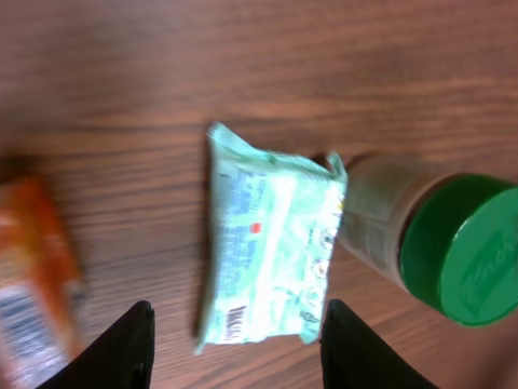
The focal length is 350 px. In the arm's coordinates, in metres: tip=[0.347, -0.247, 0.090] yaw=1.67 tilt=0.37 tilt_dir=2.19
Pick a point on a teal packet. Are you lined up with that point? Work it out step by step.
Teal packet: at (276, 192)
Spot straight below the gripper: (172, 209)
Offset right in the picture ≈ 0.047 m
Offset up in the picture ≈ 0.012 m
Picture right, in the arm's axes = (cos(yaw), sin(yaw)) = (cos(1.67), sin(1.67)) = (-0.099, 0.995)
Picture up, in the arm's axes = (-sin(yaw), cos(yaw)) = (-0.995, -0.099)
Move = offset right * picture right + offset up * picture up = 0.047 * (-0.099, 0.995) + 0.012 * (-0.995, -0.099) = (-0.017, 0.046) m
Target = tip + move = (0.347, -0.247) + (-0.017, 0.046) = (0.330, -0.201) m
Length of the move = sqrt((-0.017)^2 + 0.046^2) = 0.049 m
Lined up (within 0.02 m)? 0.049 >= 0.02, so no
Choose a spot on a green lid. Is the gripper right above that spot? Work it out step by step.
Green lid: at (477, 246)
Spot straight below the gripper: (172, 209)
Offset right in the picture ≈ 0.114 m
Offset up in the picture ≈ -0.002 m
Picture right, in the arm's axes = (cos(yaw), sin(yaw)) = (cos(1.67), sin(1.67)) = (-0.099, 0.995)
Picture up, in the arm's axes = (-sin(yaw), cos(yaw)) = (-0.995, -0.099)
Move = offset right * picture right + offset up * picture up = 0.114 * (-0.099, 0.995) + (-0.002) * (-0.995, -0.099) = (-0.009, 0.114) m
Target = tip + move = (0.347, -0.247) + (-0.009, 0.114) = (0.338, -0.133) m
Length of the move = sqrt((-0.009)^2 + 0.114^2) = 0.114 m
Lined up (within 0.02 m)? 0.114 >= 0.02, so no
